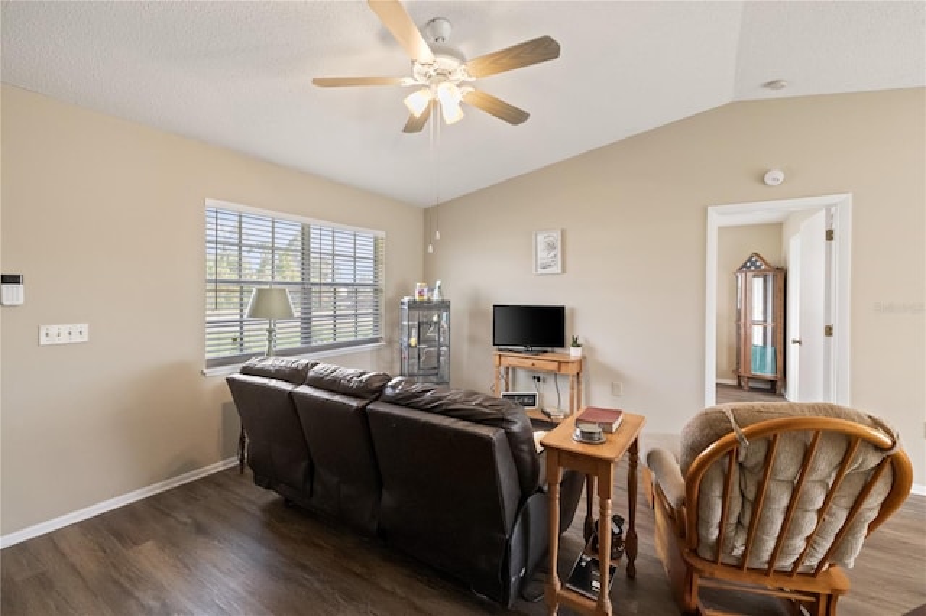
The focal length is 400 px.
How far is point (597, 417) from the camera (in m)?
1.691
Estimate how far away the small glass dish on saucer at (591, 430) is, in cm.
153.7
